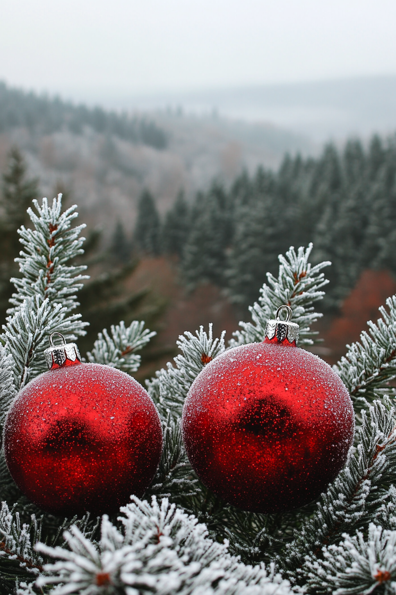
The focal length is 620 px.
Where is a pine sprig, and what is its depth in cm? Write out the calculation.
Location: (50, 258)
Opposite edges: (59, 194), (74, 332)
Apparent size = √((74 − 59)² + (332 − 194)²) = 139 px
Real size ≈ 6.9 cm
Distance = focal length × real size ÷ apparent size = 620 × 6.9 ÷ 139 = 30.8 cm
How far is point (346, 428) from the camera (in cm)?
26.2
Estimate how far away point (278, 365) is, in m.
0.262
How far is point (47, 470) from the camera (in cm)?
25.7
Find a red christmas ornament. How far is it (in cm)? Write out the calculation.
Location: (269, 423)
Opposite edges: (253, 511), (287, 307)
Apparent size = √((287 − 253)² + (511 − 307)²) = 207 px
Real size ≈ 8.5 cm
Distance = focal length × real size ÷ apparent size = 620 × 8.5 ÷ 207 = 25.5 cm
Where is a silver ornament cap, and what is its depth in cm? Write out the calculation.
Location: (282, 329)
Opposite edges: (279, 342), (285, 305)
Apparent size = √((285 − 279)² + (342 − 305)²) = 37 px
Real size ≈ 1.7 cm
Distance = focal length × real size ÷ apparent size = 620 × 1.7 ÷ 37 = 28.5 cm
